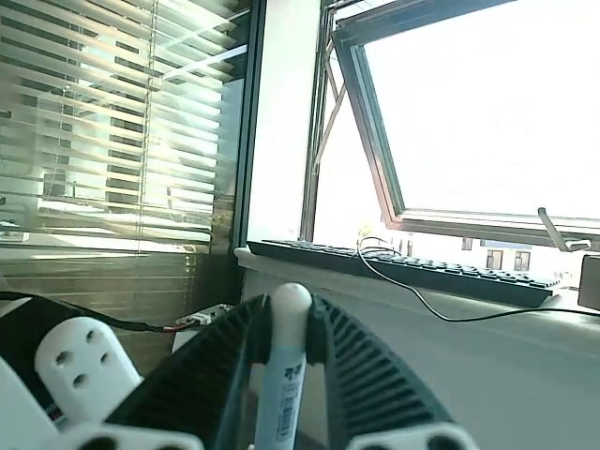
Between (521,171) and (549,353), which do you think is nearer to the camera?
(549,353)

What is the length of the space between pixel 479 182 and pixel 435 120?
0.17 m

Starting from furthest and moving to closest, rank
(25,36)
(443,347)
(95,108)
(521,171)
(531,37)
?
(521,171) → (531,37) → (95,108) → (25,36) → (443,347)

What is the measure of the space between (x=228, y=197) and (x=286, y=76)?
0.918 feet

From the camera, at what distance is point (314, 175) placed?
94.2 centimetres

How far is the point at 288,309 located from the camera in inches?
4.92

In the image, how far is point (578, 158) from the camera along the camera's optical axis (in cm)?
77.3

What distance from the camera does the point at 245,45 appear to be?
82.2cm

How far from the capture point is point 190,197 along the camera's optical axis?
0.78 metres

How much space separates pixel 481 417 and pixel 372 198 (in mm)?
689

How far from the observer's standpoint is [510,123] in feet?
2.74

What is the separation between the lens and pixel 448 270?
488 millimetres

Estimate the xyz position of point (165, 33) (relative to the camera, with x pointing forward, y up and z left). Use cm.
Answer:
(71.9, 32.5, 24.6)

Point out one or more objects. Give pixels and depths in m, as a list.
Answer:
- white pen (283,374): 0.127 m

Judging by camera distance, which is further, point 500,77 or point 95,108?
point 500,77

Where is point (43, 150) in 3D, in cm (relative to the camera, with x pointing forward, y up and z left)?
(60.8, 10.7, 38.3)

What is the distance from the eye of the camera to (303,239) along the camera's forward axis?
3.030 feet

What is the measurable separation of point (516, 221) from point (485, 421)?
21.19 inches
